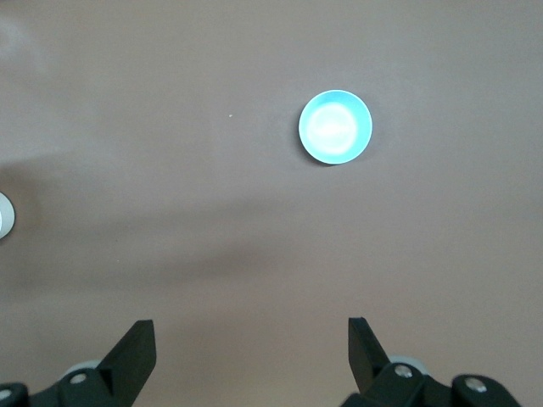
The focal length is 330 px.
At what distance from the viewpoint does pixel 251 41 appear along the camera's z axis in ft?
1.834

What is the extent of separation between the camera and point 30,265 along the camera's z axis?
2.026 ft

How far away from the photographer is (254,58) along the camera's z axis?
1.846ft

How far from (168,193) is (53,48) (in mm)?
319

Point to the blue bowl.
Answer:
[335,127]

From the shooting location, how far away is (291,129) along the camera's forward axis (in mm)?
576

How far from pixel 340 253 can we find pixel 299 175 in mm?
161

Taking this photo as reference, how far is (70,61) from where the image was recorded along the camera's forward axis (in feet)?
1.869

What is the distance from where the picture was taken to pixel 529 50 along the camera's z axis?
21.64 inches

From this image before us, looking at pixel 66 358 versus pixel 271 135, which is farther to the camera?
pixel 66 358

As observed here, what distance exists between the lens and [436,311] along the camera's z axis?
61.0 centimetres

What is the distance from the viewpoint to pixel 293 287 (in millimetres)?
610

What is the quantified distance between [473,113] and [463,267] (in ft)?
0.907

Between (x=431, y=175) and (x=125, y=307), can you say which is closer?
(x=431, y=175)

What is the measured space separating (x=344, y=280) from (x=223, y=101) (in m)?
0.389

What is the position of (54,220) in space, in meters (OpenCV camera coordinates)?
(-0.408, 0.028, 0.606)

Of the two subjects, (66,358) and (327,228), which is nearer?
(327,228)

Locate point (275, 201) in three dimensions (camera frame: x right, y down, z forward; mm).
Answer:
(3, -6, 592)
